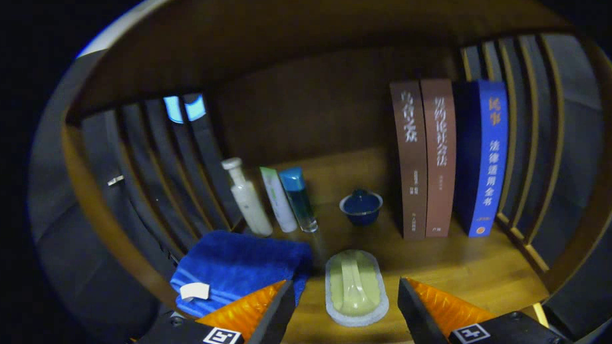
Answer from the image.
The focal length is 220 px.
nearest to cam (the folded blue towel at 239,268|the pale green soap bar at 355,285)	The pale green soap bar
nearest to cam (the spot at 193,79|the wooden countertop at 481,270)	The wooden countertop at 481,270
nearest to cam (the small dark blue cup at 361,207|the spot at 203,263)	The spot at 203,263
